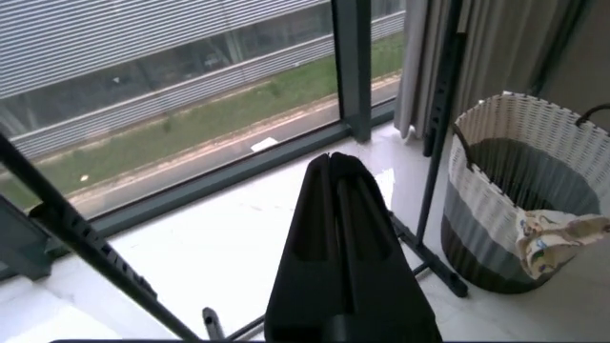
<question>What's the depth to the point at <57, 212>?</question>
<answer>roughly 14.3 inches</answer>
<question>Estimate depth: the point at <92, 242>.</question>
<answer>roughly 15.8 inches</answer>
<question>Kindly provide the distance between the point at <92, 242> and the point at <57, 212>.</question>
<answer>roughly 2.4 inches</answer>
<question>Please tell me the depth of the point at <50, 191> as seen from the camera.</question>
<answer>roughly 14.3 inches</answer>
